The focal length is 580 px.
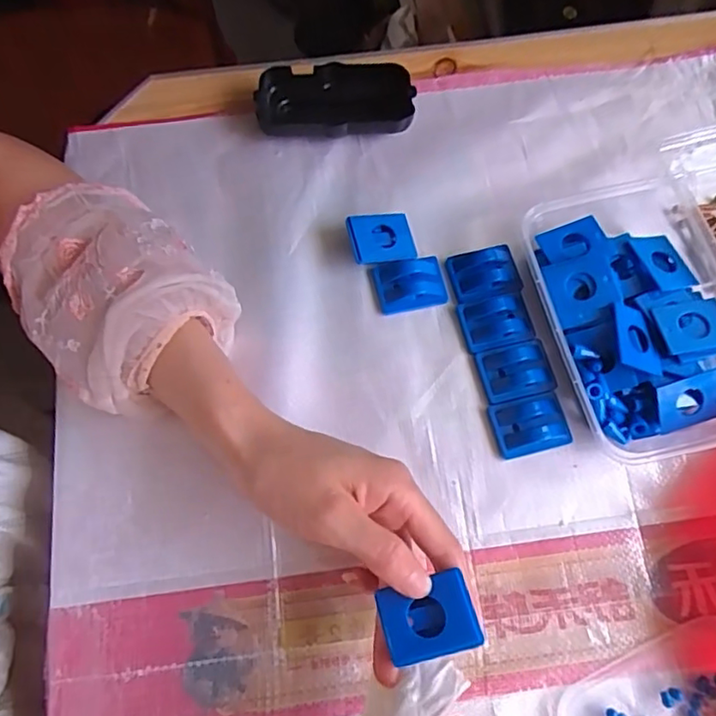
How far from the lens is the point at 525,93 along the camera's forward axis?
0.44m

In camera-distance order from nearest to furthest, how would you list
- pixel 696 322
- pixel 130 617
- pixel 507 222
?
pixel 130 617 < pixel 696 322 < pixel 507 222

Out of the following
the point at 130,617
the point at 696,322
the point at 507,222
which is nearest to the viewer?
the point at 130,617

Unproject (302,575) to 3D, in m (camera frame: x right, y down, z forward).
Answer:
(-0.033, 0.125, 0.339)

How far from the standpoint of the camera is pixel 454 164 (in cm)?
42.2

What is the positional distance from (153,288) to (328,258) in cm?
13.1

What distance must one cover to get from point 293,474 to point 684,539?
0.780 feet

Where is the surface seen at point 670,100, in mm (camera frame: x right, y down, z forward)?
(235, -195, 444)

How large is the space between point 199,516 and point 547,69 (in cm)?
40.7

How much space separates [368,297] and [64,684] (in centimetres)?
28.5

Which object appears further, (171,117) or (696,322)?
(171,117)

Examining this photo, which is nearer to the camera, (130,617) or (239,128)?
(130,617)

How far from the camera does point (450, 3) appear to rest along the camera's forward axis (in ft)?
3.32

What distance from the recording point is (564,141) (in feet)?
1.41

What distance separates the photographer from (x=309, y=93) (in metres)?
0.42

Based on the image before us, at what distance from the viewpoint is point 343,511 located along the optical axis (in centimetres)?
27.3

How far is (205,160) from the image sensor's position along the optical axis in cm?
42.5

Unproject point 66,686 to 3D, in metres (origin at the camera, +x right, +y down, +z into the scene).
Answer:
(-0.161, 0.180, 0.319)

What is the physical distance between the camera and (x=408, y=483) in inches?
11.50

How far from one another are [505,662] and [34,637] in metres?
0.32

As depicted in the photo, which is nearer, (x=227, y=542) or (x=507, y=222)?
(x=227, y=542)

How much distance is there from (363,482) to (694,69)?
1.353 ft

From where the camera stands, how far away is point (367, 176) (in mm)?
417
